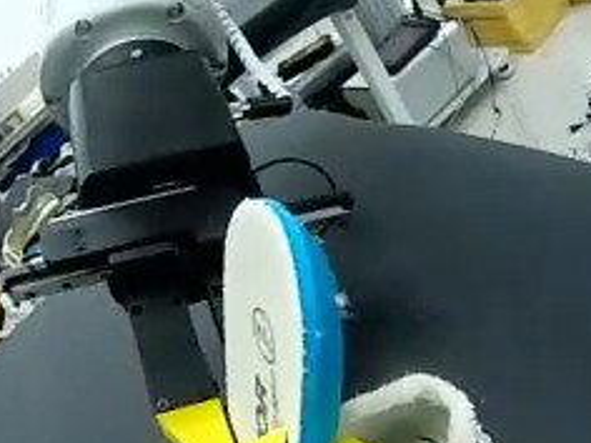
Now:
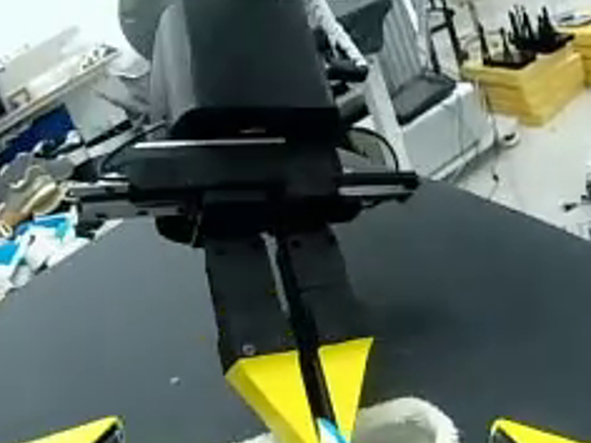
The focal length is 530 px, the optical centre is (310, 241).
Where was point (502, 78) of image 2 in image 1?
[485, 11]
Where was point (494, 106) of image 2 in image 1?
[483, 40]
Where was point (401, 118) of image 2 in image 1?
[391, 68]
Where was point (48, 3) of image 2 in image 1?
[22, 23]
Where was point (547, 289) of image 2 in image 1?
[554, 223]
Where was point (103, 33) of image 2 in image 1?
hidden
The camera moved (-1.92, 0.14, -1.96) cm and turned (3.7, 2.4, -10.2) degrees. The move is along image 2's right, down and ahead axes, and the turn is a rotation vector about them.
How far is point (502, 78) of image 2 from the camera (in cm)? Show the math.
In image 1: (485, 11)
Lens distortion: too large to triangulate
Depth ≈ 200.1 cm
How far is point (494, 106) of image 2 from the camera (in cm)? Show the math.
In image 1: (483, 40)
Lens distortion: too large to triangulate
Depth ≈ 212.3 cm
